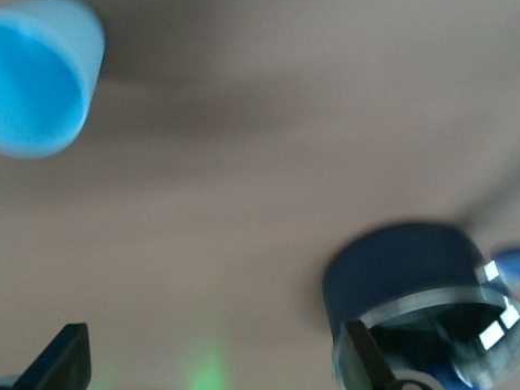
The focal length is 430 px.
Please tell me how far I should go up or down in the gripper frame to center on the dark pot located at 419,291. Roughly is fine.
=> Down 2 in.
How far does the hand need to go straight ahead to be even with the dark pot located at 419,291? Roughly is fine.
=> ~6 in.
